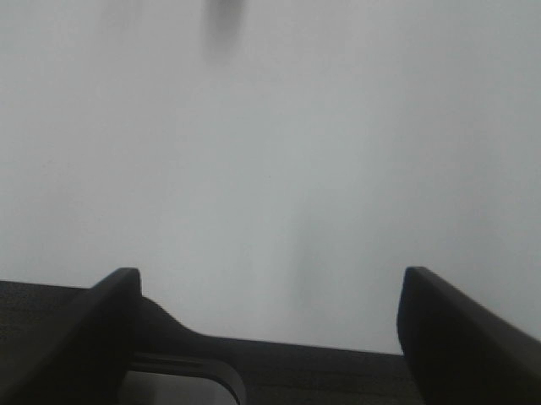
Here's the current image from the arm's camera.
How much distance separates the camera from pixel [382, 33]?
~34.0 centimetres
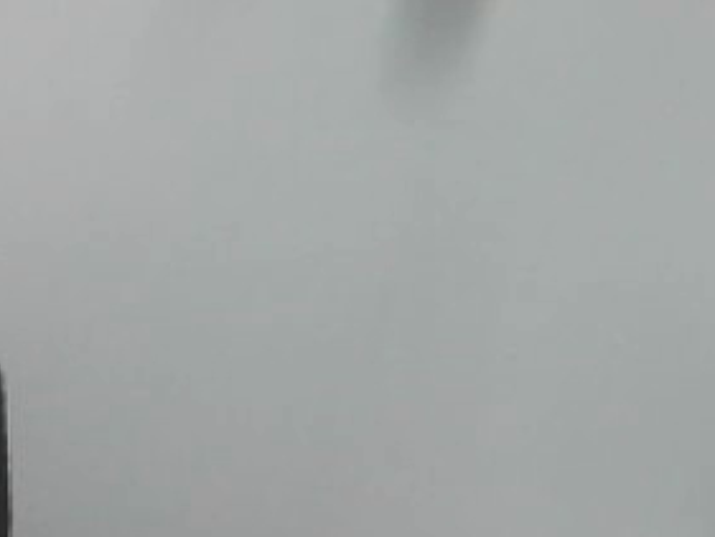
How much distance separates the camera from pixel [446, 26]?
~45.7 centimetres
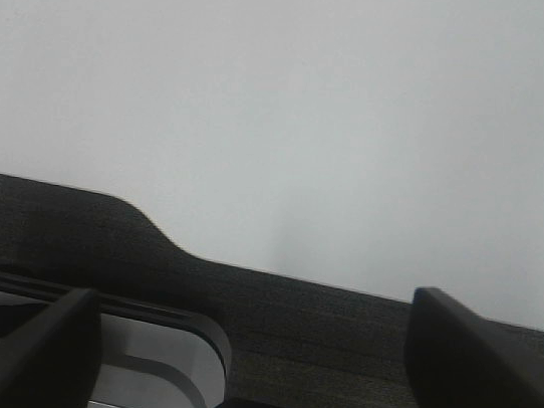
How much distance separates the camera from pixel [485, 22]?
~28.0 centimetres
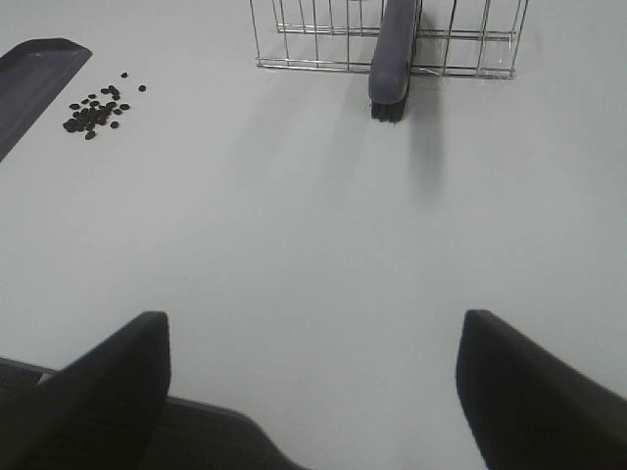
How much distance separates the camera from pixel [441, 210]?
~43.8 centimetres
